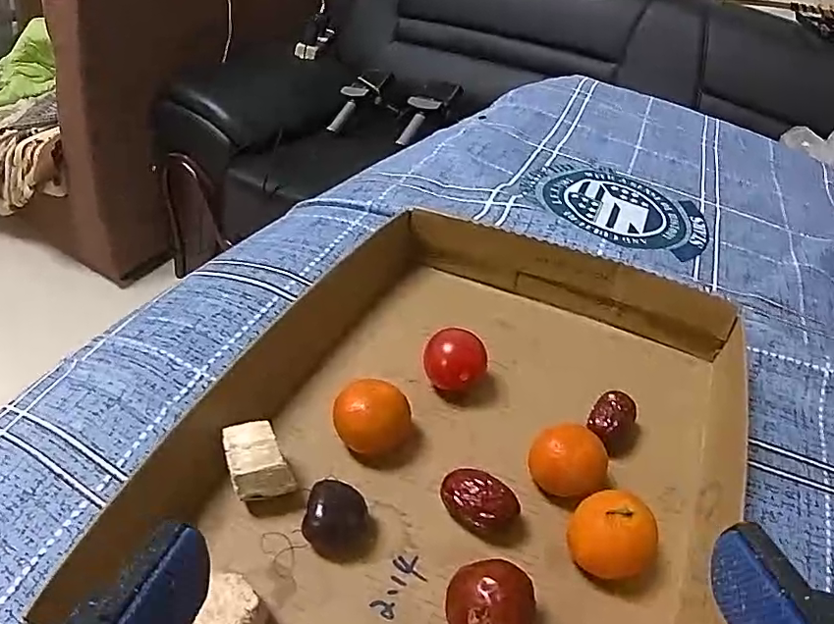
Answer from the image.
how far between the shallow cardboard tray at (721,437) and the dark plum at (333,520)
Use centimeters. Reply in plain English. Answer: The segment joining the shallow cardboard tray at (721,437) and the dark plum at (333,520) has a length of 18.0 cm.
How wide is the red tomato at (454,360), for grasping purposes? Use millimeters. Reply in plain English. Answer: The width of the red tomato at (454,360) is 32 mm.
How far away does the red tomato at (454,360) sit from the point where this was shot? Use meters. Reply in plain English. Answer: Measured from the camera, the red tomato at (454,360) is 0.275 m away.
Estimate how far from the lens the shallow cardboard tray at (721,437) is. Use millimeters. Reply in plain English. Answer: The z-distance from the camera to the shallow cardboard tray at (721,437) is 267 mm.
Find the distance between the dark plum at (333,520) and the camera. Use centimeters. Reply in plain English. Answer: The distance from the camera to the dark plum at (333,520) is 21.2 cm.
